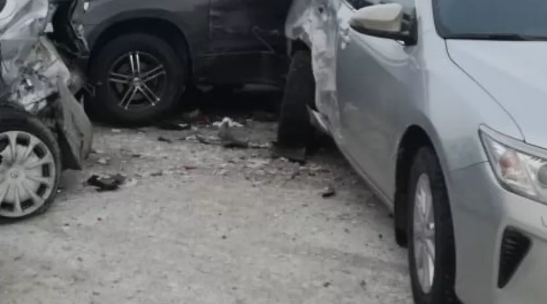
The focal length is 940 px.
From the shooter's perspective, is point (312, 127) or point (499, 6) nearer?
point (499, 6)

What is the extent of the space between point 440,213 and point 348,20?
1.68 metres

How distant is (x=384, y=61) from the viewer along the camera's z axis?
4301 millimetres

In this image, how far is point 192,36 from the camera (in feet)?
23.5

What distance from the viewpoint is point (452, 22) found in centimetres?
401

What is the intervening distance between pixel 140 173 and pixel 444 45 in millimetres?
2623

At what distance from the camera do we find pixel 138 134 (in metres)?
6.96

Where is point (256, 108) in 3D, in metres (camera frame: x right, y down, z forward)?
(-0.15, -0.37, 7.98)

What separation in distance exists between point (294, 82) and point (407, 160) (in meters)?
2.30

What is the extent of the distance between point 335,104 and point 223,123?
201cm

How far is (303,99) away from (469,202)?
3.06 meters

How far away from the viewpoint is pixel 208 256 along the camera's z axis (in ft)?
14.6

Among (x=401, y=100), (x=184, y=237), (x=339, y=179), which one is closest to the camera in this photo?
(x=401, y=100)

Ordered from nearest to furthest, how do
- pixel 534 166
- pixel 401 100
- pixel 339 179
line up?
1. pixel 534 166
2. pixel 401 100
3. pixel 339 179

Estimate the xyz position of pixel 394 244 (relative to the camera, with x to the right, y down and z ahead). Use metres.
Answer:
(0.59, 0.45, 4.70)

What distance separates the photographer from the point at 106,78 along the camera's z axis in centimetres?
698

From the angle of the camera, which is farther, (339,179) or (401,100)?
(339,179)

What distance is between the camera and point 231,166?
20.1 feet

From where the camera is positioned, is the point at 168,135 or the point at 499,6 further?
the point at 168,135

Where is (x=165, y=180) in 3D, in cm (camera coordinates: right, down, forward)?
(-67, 18, 576)

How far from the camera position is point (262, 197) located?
5.44 m

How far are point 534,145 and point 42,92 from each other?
112 inches

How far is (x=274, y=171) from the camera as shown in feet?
19.7
